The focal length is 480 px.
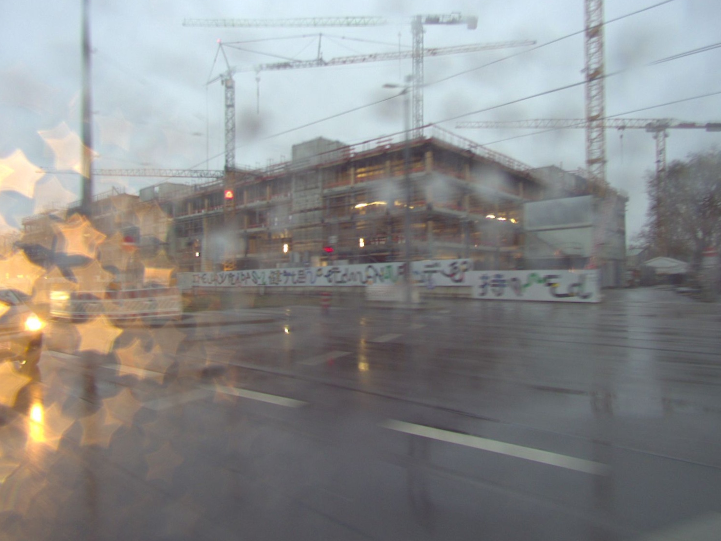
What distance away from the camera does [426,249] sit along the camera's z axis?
52.2 m

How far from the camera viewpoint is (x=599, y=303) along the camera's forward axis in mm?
30689

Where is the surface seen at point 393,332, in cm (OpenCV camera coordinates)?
(86, 157, 1270)

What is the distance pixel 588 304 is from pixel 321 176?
3959 cm

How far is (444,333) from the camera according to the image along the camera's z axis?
41.6 feet

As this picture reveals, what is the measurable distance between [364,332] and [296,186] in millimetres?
55250

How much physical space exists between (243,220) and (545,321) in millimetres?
57088

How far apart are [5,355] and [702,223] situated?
34.6 meters

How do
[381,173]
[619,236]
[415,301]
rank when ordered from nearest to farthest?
[415,301], [619,236], [381,173]

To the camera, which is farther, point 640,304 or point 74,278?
point 640,304

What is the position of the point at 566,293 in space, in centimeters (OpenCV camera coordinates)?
(1333, 146, 3205)

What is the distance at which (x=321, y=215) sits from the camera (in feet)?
205

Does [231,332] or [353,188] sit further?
[353,188]

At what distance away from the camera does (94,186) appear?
641 inches

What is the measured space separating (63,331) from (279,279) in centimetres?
4085

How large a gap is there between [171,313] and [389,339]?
27.2 ft

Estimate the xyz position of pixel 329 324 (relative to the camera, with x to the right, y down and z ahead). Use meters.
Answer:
(-1.01, 1.69, 15.57)

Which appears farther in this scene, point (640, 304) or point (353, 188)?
point (353, 188)

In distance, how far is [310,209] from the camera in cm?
6381

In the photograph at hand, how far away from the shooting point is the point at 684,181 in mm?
30104

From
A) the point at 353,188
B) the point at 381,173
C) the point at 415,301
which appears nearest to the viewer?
the point at 415,301

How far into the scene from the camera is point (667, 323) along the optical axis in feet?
101

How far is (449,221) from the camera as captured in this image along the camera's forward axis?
186 ft
